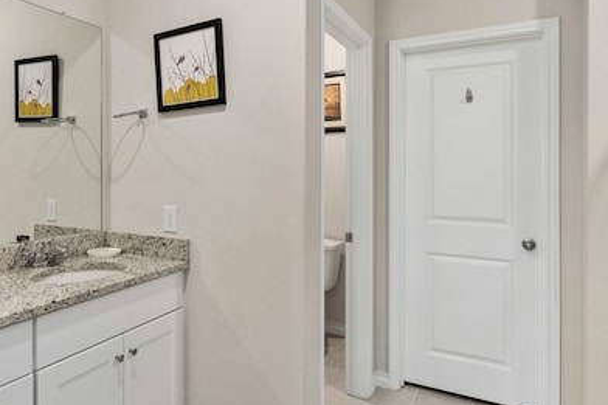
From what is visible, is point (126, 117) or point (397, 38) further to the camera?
point (397, 38)

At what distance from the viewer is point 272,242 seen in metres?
1.86

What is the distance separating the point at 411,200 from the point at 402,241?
0.25 metres

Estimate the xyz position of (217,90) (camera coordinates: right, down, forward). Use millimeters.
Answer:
(-375, -482, 1896)

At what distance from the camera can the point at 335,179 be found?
11.8 feet

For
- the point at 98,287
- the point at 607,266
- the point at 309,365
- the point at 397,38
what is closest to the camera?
the point at 98,287

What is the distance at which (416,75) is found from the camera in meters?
2.77

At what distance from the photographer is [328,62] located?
141 inches

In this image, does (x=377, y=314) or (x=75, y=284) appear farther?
(x=377, y=314)

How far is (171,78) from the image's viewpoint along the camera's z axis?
200 centimetres

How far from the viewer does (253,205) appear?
1.88 meters

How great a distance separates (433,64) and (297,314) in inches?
67.3

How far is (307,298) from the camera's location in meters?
1.85

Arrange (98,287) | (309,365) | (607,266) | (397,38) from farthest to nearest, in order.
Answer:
(397,38) → (607,266) → (309,365) → (98,287)

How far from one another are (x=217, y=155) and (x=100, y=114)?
29.3 inches

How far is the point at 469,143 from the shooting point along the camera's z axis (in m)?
2.70

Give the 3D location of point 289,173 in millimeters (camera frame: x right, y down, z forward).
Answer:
(-67, -120, 1807)

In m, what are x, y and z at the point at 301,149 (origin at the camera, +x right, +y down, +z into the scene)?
(-0.02, -0.21, 1.78)

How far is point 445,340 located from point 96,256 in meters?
2.02

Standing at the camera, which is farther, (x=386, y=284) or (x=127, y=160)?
(x=386, y=284)

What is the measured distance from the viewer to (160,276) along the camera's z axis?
1.89 metres

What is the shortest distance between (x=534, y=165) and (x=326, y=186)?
1.47m

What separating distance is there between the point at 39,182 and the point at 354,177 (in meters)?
1.68
